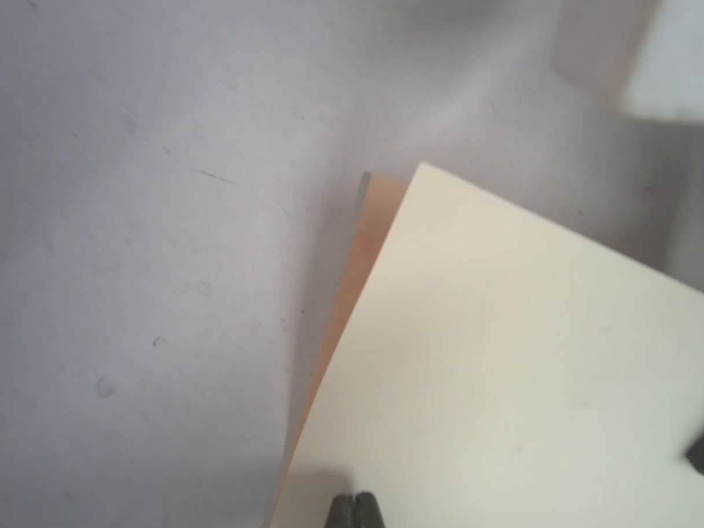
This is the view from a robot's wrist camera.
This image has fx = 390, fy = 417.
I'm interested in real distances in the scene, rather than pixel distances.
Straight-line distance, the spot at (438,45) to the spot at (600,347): 8.4 cm.
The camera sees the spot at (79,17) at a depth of 9.2 cm.
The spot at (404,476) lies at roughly 9.4 cm from the camera.
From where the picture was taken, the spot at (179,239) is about 9.5 cm away.
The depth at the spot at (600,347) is 9.8 cm.
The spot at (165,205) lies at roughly 9.4 cm from the camera.
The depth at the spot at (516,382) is 9.6 cm.
